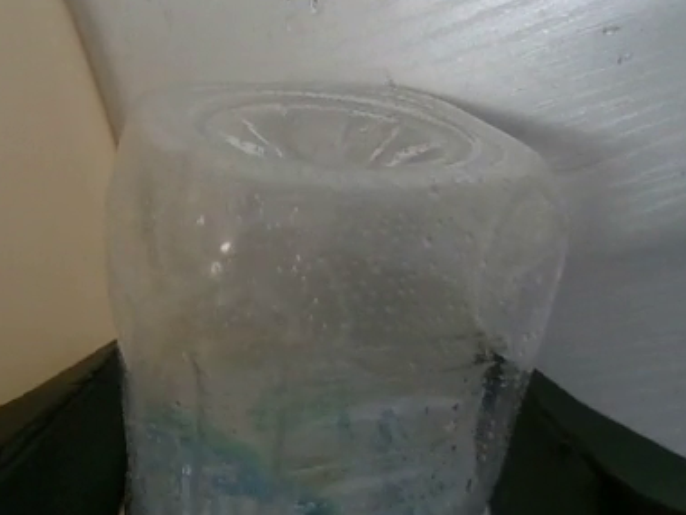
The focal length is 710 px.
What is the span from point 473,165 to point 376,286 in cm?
3.0

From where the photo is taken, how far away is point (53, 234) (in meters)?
0.14

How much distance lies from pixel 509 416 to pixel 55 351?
8.9 centimetres

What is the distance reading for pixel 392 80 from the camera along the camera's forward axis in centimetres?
13.8

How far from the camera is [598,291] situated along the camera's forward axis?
136 mm

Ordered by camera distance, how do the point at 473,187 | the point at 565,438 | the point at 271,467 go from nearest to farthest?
the point at 565,438 → the point at 271,467 → the point at 473,187

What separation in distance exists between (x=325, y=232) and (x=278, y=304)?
15 mm

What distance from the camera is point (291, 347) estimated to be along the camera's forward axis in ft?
0.39

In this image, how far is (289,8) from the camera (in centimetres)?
14.1

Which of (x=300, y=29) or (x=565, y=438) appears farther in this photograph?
(x=300, y=29)

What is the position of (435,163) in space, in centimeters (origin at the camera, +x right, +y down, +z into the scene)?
(1.8, -1.8, 13.5)

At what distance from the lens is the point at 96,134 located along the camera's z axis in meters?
0.16

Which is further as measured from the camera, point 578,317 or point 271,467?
point 578,317

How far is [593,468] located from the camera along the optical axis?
0.269ft

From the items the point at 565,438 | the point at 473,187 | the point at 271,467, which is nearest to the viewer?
the point at 565,438

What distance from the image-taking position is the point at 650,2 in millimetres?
116

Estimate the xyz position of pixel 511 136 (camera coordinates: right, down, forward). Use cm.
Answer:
(3.1, -2.2, 13.2)

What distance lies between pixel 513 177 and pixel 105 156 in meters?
0.09

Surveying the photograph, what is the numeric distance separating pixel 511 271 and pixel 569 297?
0.042 ft

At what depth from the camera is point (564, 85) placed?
0.13 m

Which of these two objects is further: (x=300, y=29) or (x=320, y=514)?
(x=300, y=29)

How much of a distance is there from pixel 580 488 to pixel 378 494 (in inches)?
1.57

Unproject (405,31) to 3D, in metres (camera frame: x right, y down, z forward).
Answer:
(0.012, -0.042, 0.133)
